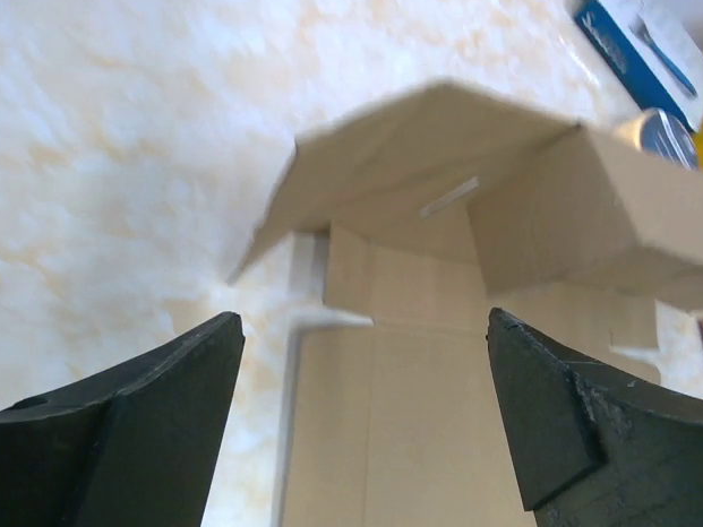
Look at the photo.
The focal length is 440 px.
> Depth estimate for pixel (178,511), please. Reply in plain English.
Looking through the camera, pixel (178,511) is about 10.0 centimeters away.
> What is the depth value of pixel (61,17)? Reply in plain English.
Pixel (61,17) sits 27.5 centimeters from the camera.
> Depth reading at pixel (234,214)? Reply in plain English.
The camera sees pixel (234,214) at a depth of 29.5 centimeters.
